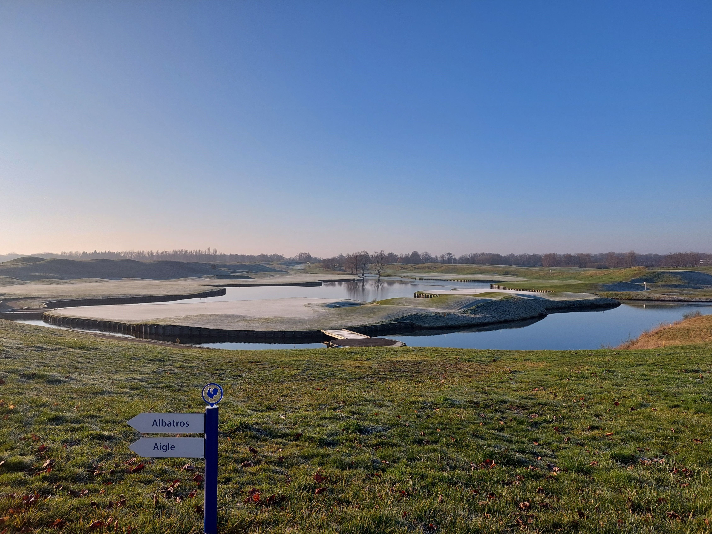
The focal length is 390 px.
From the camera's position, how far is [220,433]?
25.5 feet

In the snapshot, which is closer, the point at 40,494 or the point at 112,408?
the point at 40,494

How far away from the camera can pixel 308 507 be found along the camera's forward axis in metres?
5.03

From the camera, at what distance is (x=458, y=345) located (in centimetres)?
3070

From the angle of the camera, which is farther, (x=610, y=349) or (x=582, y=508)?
(x=610, y=349)

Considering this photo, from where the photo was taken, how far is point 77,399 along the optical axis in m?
8.98

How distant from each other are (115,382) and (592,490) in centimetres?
1159

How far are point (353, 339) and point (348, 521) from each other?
2573cm

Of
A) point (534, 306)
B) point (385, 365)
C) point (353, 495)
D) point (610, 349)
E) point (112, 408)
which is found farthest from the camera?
point (534, 306)

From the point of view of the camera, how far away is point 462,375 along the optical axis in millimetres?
14547

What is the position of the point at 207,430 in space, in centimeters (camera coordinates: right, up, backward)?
(-155, -171, -407)

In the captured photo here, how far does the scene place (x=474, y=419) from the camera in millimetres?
8883

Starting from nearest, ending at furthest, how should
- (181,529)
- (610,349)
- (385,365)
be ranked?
(181,529) → (385,365) → (610,349)

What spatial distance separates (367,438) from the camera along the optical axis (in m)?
7.59

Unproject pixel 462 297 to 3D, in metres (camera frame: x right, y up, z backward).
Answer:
(14.44, -4.14, -52.66)

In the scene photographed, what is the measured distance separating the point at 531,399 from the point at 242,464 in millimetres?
8010

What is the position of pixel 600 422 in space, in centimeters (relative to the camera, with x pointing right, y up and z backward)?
(542, -345, -862)

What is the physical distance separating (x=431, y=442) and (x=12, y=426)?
755 centimetres

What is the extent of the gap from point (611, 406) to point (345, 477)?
24.9 feet

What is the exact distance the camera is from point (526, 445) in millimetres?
7391

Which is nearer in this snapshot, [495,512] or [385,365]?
[495,512]

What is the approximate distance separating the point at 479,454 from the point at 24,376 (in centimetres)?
1138

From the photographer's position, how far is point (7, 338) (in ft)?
51.7
